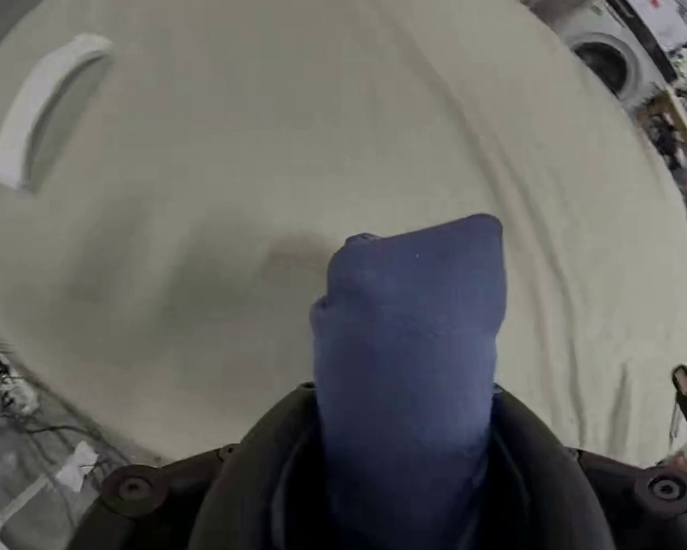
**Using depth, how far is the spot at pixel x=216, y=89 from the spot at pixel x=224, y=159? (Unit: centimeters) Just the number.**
7.2

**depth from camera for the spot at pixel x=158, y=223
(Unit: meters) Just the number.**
0.203

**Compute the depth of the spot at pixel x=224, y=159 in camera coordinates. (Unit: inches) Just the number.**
8.8

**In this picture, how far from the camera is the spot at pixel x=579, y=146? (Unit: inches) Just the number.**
16.8

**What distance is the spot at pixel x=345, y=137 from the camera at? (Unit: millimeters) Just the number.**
262

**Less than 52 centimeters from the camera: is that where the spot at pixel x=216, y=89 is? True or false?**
True

